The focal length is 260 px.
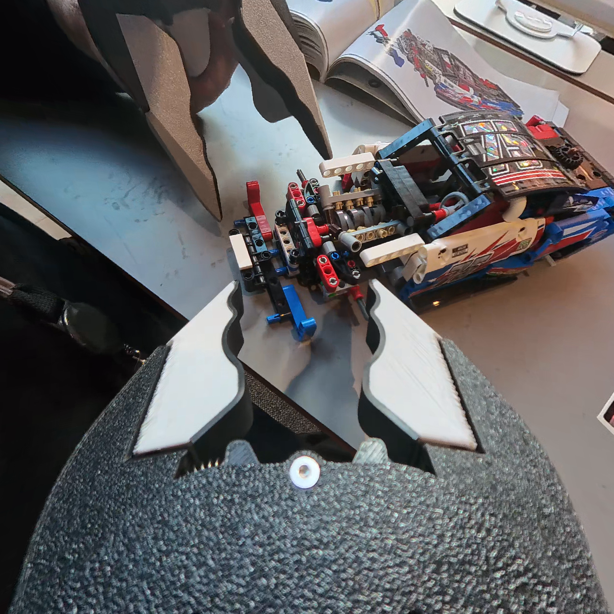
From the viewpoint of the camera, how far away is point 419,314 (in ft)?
0.610

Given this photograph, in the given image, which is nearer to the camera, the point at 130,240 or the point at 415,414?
the point at 415,414

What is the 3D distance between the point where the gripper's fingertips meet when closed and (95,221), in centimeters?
15.8

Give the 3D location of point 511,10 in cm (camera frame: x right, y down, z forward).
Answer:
(33.9, -49.3, 42.7)

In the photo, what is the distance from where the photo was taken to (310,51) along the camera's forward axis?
27.0cm

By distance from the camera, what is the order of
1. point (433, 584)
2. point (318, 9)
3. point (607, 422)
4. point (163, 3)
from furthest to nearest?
point (318, 9), point (607, 422), point (163, 3), point (433, 584)

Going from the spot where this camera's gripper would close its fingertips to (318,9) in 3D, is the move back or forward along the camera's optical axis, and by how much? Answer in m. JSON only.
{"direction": "forward", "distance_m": 0.110}

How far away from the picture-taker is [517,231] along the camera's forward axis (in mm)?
165

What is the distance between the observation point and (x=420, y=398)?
71 mm

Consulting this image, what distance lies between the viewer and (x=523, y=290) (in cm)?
20.7

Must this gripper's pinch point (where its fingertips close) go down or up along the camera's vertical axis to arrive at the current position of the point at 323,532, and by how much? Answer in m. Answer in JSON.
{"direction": "down", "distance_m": 0.052}

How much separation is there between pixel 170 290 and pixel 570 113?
1.704 feet

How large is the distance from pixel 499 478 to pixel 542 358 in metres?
0.184

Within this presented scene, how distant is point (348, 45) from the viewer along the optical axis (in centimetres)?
28.7

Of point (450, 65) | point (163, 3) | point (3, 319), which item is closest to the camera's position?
point (3, 319)

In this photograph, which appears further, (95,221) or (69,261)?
(95,221)

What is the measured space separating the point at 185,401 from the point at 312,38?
356mm

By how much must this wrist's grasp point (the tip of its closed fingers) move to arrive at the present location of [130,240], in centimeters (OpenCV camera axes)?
(-12.2, -3.2, 2.6)

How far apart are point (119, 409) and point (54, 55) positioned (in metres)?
0.295

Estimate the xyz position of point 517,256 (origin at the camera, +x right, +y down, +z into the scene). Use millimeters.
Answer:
(151, -36, 185)

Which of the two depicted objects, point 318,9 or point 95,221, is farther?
point 318,9

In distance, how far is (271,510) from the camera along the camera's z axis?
46 millimetres

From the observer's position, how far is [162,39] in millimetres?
135

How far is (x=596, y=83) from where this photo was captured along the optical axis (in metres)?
0.379

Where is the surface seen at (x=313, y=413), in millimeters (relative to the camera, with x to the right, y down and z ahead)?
(4, 62, 151)

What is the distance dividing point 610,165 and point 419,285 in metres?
0.343

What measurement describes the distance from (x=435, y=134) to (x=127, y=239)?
0.215m
